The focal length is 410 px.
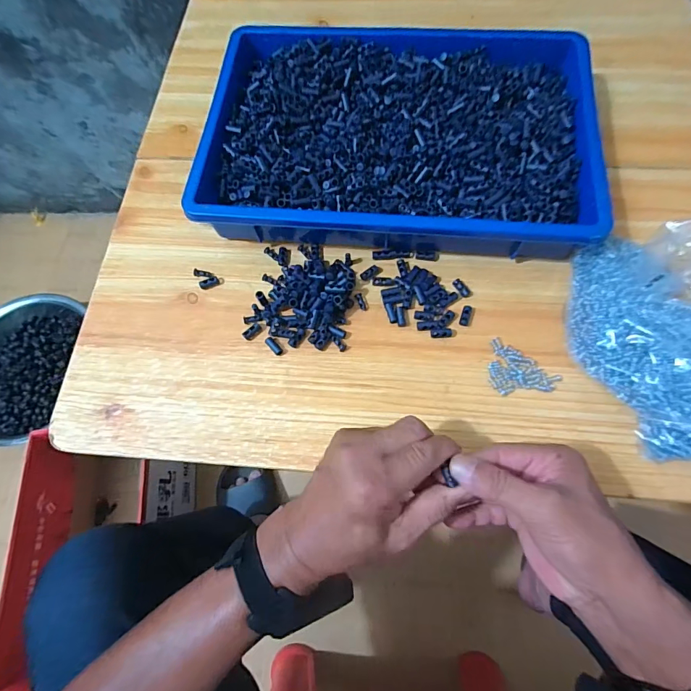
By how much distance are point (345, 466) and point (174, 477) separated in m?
0.618

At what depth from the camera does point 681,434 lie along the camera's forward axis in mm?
305

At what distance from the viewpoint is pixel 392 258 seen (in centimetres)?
39.8

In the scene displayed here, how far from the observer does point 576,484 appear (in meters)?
0.254

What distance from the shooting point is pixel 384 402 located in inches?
13.91

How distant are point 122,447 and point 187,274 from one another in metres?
0.173

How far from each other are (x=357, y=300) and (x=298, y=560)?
22.1 cm

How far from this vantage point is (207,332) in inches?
15.35

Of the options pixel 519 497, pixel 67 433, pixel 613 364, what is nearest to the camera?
pixel 519 497

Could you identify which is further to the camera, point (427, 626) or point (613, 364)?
point (427, 626)

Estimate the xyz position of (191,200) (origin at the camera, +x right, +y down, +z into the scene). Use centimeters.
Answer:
(-13.7, -12.9, 36.4)

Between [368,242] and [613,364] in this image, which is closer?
[613,364]

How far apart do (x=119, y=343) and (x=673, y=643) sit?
1.514 feet

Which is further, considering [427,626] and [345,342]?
[427,626]

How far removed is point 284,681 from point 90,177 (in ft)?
3.668

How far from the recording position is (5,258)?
1.079 metres

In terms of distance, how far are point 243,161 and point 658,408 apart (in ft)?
1.321

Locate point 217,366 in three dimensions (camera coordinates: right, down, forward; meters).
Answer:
(-0.119, 0.019, 0.380)

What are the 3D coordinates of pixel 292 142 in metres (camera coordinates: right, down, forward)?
(-0.051, -0.198, 0.398)

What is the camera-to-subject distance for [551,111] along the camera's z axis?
388 mm

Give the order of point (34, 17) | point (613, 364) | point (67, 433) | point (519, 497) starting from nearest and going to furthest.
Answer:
point (519, 497) → point (613, 364) → point (67, 433) → point (34, 17)

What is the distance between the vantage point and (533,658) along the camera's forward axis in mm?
686

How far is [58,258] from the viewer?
1129 mm
